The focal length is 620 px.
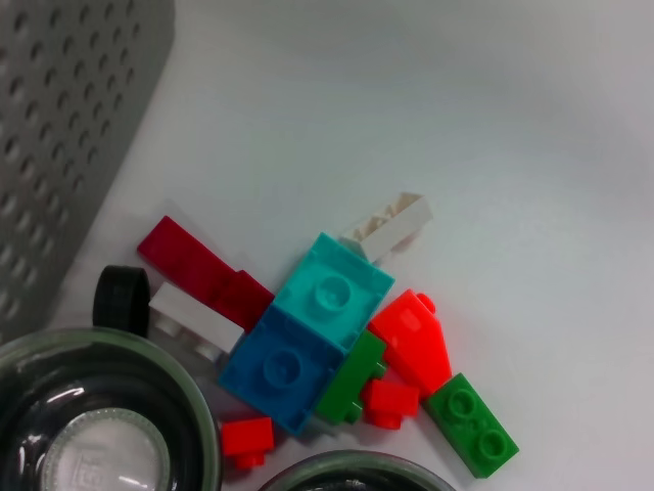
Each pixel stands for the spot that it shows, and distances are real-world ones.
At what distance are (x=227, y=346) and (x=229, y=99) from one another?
0.100 metres

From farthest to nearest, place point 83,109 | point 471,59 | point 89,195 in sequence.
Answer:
1. point 471,59
2. point 89,195
3. point 83,109

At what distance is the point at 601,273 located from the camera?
239 mm

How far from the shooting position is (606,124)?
0.855ft

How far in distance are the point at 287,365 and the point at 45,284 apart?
0.081 metres

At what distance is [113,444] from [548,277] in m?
0.164

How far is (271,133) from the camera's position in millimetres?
243

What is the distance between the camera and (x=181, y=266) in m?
0.215

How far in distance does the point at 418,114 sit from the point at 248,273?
95mm

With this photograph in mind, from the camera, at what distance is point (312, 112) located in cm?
24.8

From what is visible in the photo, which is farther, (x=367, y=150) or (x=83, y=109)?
(x=367, y=150)

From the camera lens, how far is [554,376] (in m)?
0.225

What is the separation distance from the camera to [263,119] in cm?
24.4

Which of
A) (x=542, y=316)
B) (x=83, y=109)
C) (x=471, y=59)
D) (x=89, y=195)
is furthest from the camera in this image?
(x=471, y=59)

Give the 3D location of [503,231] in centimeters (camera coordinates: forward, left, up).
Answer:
(24.0, -7.0, 0.7)

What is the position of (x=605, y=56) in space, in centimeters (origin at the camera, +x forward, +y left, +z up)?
(27.2, -12.3, 8.3)

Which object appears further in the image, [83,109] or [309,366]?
[309,366]

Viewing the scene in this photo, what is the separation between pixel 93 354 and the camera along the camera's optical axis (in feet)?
0.574

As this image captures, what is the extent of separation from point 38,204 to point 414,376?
12.7cm

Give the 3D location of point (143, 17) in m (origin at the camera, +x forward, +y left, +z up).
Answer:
(0.200, 0.056, 0.073)

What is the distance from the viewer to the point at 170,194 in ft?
0.756

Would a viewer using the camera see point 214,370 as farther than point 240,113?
No

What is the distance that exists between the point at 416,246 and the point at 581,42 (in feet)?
0.405
